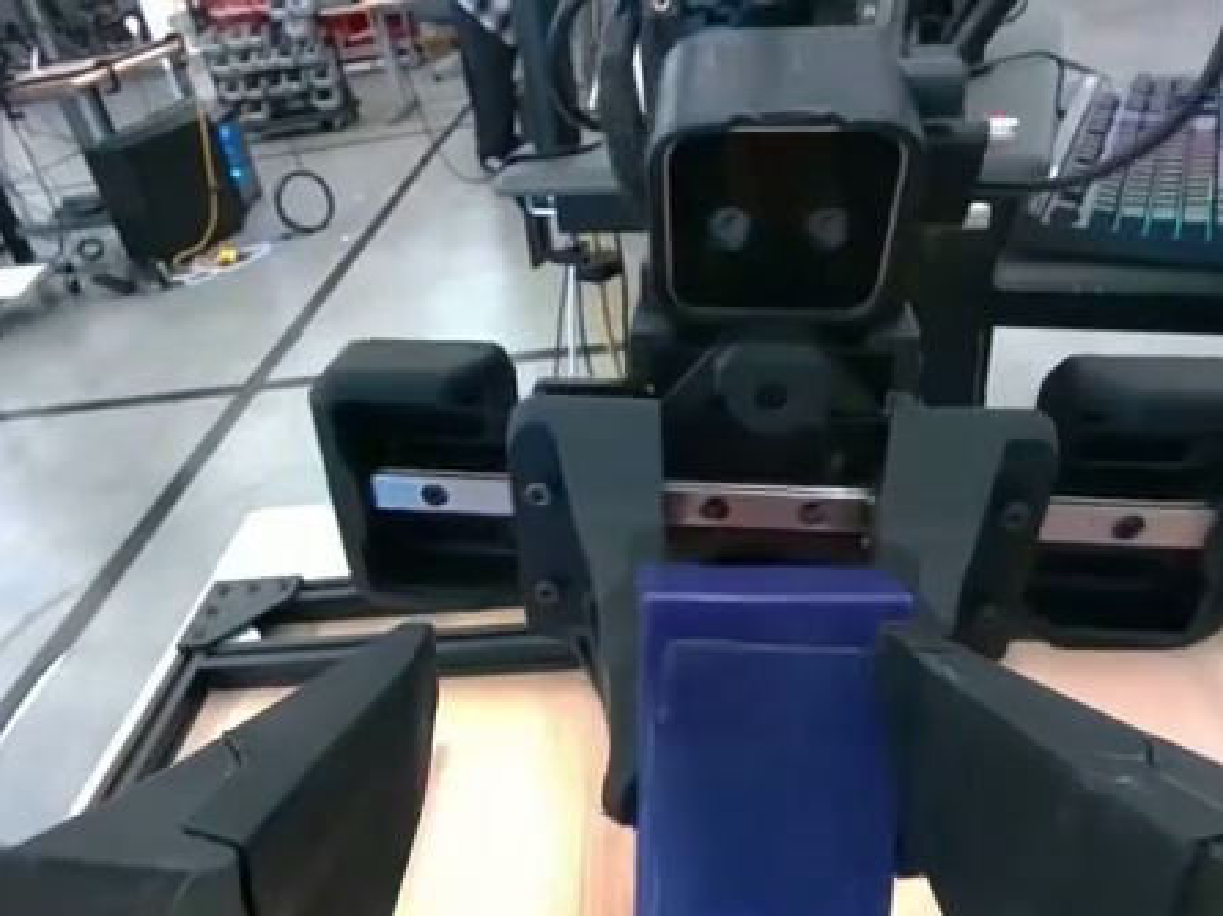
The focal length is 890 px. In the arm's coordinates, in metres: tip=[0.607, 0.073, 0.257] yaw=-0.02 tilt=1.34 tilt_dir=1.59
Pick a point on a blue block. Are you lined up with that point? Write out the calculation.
Blue block: pixel (766, 826)
Going straight down, the gripper lands at: (667, 717)
Error right in the image ≈ 0.011 m
Error up in the image ≈ -0.008 m
Image right, in the arm's axes = (cos(yaw), sin(yaw)) = (cos(-0.02), sin(-0.02)) = (1.000, -0.020)
Image up, in the arm's axes = (-sin(yaw), cos(yaw)) = (0.020, 1.000)
Move = error right × image right + error up × image up = 0.011 × (1.000, -0.020) + (-0.008) × (0.020, 1.000) = (0.011, -0.008) m
New position = tip + move = (0.607, 0.073) + (0.011, -0.008) = (0.618, 0.065) m
Length of the move = √(0.011² + (-0.008)²) = 0.014 m
Lined up (within 0.02 m)? 0.014 < 0.02, so yes
